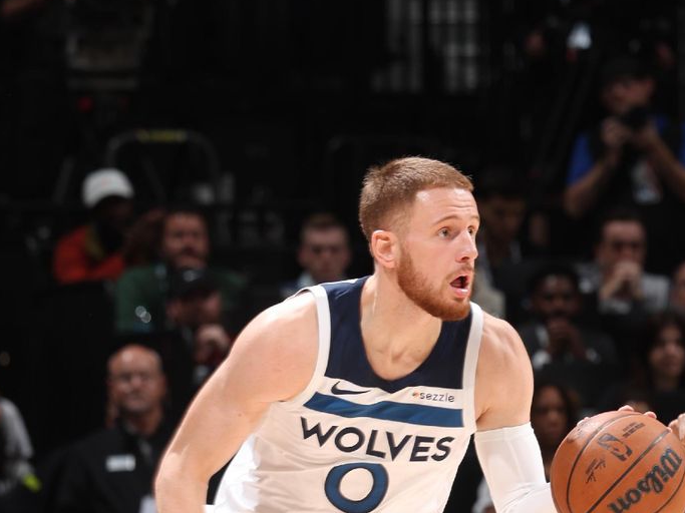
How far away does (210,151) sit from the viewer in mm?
19869

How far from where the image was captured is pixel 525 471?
850 centimetres

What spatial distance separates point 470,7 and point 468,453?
375 inches

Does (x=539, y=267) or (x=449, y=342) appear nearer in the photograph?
(x=449, y=342)

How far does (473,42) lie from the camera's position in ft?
78.4

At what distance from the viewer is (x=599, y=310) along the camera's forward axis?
1681 cm

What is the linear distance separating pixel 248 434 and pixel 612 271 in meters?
9.00

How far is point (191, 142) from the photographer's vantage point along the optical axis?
2038 cm

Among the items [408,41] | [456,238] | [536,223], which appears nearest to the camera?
[456,238]

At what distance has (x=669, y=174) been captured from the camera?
17.7 metres

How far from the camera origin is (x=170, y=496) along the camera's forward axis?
8.04 m

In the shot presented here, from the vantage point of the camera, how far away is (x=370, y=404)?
8.24m

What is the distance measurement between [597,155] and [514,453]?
31.6 ft

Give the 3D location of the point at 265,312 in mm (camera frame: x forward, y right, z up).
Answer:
(8421, -224, -161)

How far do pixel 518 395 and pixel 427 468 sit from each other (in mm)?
336

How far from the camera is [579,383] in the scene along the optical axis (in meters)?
15.7

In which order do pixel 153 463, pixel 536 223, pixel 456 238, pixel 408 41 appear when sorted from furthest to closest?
pixel 408 41 → pixel 536 223 → pixel 153 463 → pixel 456 238

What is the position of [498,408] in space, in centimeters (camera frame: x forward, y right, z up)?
(844, 45, -44)

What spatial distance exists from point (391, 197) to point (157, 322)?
27.9ft

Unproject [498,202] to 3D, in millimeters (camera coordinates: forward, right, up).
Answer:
(17474, 940, 322)

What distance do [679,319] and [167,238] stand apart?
9.99 ft

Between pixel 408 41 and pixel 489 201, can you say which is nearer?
pixel 489 201

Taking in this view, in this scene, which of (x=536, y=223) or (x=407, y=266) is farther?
(x=536, y=223)
